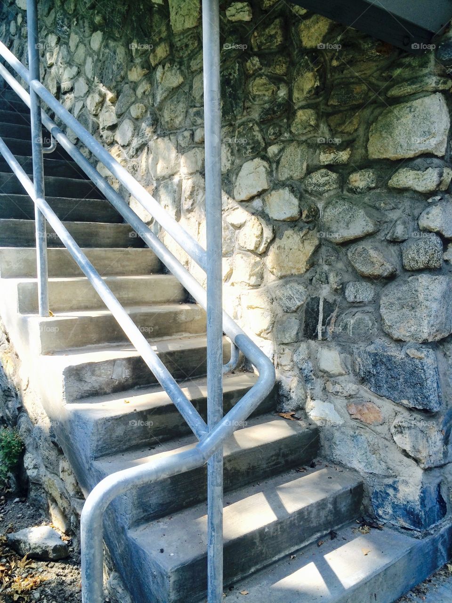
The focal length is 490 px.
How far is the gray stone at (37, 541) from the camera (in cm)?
189.4
